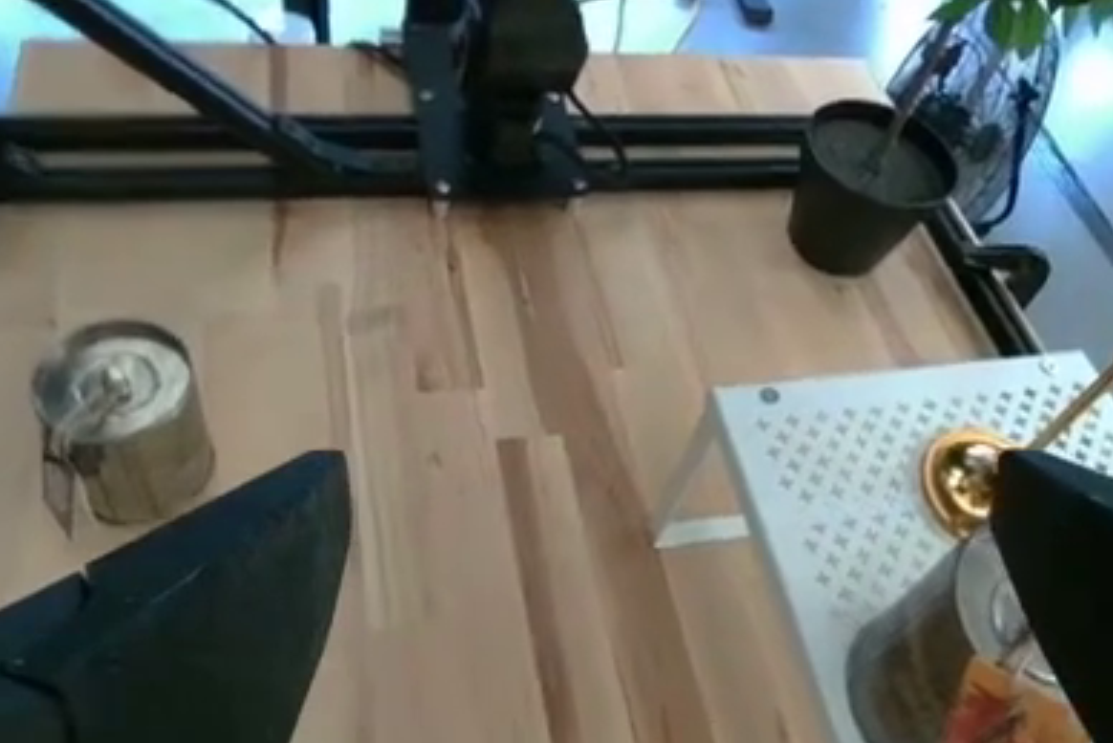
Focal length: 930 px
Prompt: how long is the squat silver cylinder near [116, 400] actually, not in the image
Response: 11.1 cm

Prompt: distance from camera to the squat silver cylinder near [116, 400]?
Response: 46.7 cm

